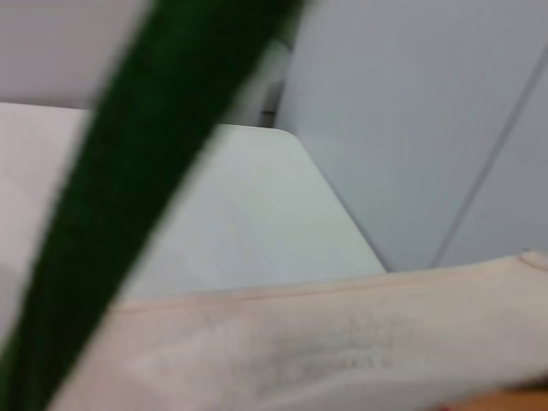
- Compute the norm of the vector from the spot at x=24, y=20 to the spot at x=335, y=32. I need it in centimetres. Round it.
- 35 centimeters.
- Work out how far the spot at x=335, y=32 is from the camera's viewpoint. I need it in centimetres. Round it.
- 61 centimeters.
- what is distance of the spot at x=302, y=248 to the camera
I need it in centimetres. Round it.
- 51 centimeters.
- Find how much deeper the spot at x=71, y=137 is than the spot at x=515, y=211 in this image. I need it in centimetres. Round it.
- 17 centimeters.
- What depth does the camera see the spot at x=533, y=15 at? I need it in centimetres. Round it.
- 37 centimeters.
- Estimate the distance between the camera and the spot at x=24, y=20. I need it in centimetres. Round it.
- 57 centimeters.
- Work out how far the spot at x=216, y=183 is from the camera's viewpoint. I need it in centimetres. Round it.
- 56 centimeters.
- What's the straight distance from the spot at x=533, y=15 over to the spot at x=216, y=183? I need it in centimetres. Round it.
- 33 centimeters.
